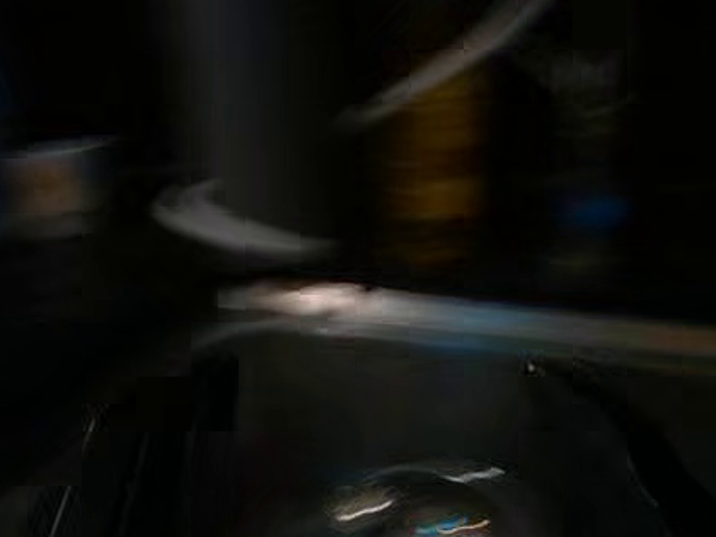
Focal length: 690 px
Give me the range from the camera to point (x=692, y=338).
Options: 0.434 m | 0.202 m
0.434 m
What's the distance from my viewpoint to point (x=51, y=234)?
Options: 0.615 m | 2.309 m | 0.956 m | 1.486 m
0.615 m
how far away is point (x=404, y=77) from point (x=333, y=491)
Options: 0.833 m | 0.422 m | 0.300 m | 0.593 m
0.300 m
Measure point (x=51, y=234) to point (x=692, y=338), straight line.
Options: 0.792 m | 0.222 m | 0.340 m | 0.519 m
0.519 m
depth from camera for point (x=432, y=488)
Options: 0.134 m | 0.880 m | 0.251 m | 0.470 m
0.470 m
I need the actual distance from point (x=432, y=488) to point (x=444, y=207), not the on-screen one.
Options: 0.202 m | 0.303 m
0.202 m
